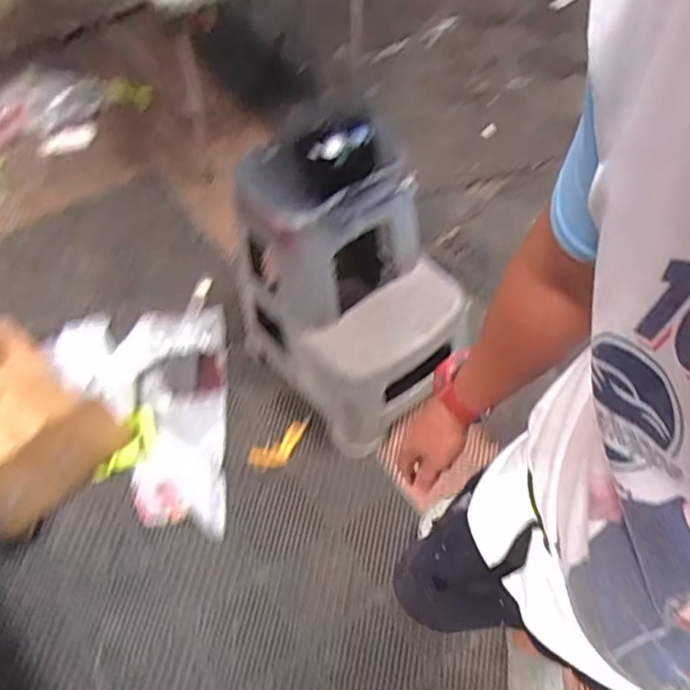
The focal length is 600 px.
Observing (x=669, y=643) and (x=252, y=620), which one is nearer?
(x=669, y=643)

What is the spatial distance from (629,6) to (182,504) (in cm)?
143.0

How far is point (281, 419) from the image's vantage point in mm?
1586

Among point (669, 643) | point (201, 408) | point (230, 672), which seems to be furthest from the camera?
point (201, 408)

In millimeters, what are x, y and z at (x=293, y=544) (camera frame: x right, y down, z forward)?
(-123, 481, 1405)

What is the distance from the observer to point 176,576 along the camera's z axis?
137.5 cm

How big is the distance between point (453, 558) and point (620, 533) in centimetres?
31.6

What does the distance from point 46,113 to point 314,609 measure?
1.945m

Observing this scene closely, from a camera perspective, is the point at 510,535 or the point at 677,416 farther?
the point at 510,535

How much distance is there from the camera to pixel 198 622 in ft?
4.278

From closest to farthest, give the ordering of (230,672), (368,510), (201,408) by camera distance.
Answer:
1. (230,672)
2. (368,510)
3. (201,408)

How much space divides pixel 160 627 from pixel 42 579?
295 mm

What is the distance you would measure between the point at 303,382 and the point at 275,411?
0.137 m

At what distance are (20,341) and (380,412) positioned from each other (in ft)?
2.981

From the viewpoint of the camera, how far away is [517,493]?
0.540 metres

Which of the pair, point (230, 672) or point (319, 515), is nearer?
point (230, 672)

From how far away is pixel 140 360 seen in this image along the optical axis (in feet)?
5.560

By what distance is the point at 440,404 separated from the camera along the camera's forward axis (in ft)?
2.099

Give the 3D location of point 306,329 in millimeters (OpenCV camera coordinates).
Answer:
(-82, -30, 1367)

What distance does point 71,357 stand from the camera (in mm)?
1622

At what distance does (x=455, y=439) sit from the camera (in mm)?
653

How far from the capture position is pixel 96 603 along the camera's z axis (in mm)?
1350

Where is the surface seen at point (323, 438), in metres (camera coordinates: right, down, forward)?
(-0.053, 0.245, 1.536)
